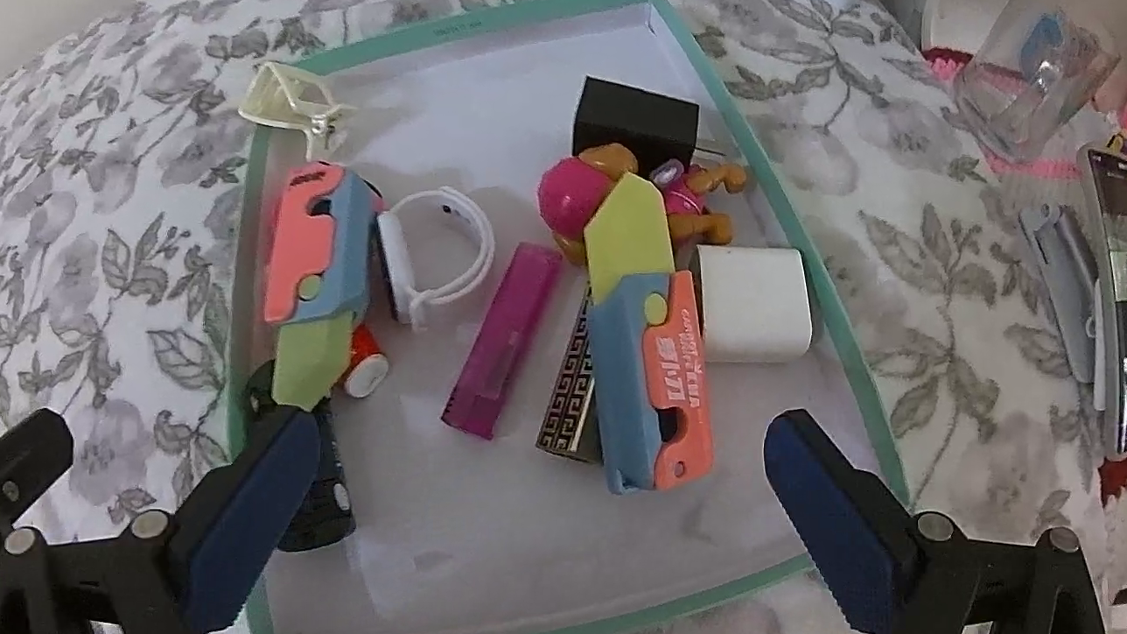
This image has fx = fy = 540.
A shout from the camera bounces off each object. Which of the cream clip or the orange-and-blue toy knife at 653,352 sends its echo back quicker?
Answer:
the orange-and-blue toy knife
With the camera turning rightward, would whatever is at the centre of the current view leave the shot later or earlier than the white cube at 755,305?
Answer:
earlier
Tallying items from right to left across the image, does the white cube at 755,305 get tallied before the cream clip?
Answer:
yes
To crop this photo so the orange-and-blue toy knife at 653,352 is cut out but the pink-and-blue toy knife at 316,266 stays in, which side should be trimmed: right or left?
Answer:
right
After rotating the image 180 degrees, is the orange-and-blue toy knife at 653,352 on the right or left of the cream clip?
Answer:
left
